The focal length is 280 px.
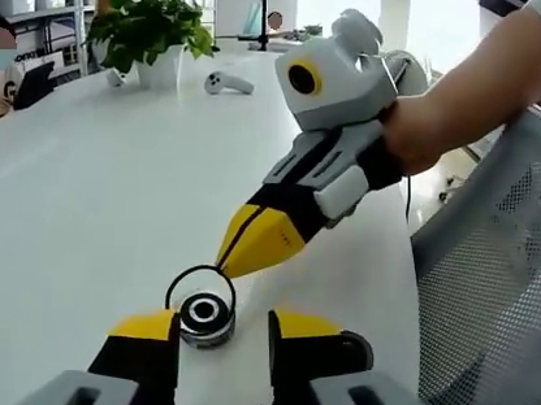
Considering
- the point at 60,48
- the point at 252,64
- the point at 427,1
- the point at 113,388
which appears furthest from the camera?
the point at 427,1

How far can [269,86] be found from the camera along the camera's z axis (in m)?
0.757

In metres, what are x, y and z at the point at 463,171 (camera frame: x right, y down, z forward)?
(2.009, -0.279, 2.330)

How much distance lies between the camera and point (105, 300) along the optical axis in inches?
7.05

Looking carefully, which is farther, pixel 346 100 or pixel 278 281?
pixel 278 281

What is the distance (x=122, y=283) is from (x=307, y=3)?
5310mm

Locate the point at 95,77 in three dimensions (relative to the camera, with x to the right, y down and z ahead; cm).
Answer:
(-75.0, -54.8, 93.5)

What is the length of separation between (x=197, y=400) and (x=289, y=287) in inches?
4.46

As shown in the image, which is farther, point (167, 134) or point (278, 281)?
point (167, 134)

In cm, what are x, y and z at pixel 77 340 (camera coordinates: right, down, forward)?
(-13.5, 10.4, 14.6)

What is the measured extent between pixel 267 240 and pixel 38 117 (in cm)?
76.0

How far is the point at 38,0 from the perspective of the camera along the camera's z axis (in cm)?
105.2

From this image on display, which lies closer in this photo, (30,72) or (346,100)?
(346,100)

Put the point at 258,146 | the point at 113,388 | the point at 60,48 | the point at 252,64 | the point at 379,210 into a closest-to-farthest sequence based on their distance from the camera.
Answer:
the point at 113,388
the point at 379,210
the point at 258,146
the point at 252,64
the point at 60,48

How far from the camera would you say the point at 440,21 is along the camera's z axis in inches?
137.68

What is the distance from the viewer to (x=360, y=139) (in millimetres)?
161

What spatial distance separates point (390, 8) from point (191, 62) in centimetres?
465.6

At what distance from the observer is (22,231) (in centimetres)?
21.5

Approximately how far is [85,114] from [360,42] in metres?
0.623

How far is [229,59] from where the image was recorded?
126.2 cm

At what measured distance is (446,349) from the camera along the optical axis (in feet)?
0.554

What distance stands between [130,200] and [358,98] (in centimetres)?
25.4

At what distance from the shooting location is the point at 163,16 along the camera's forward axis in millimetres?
534
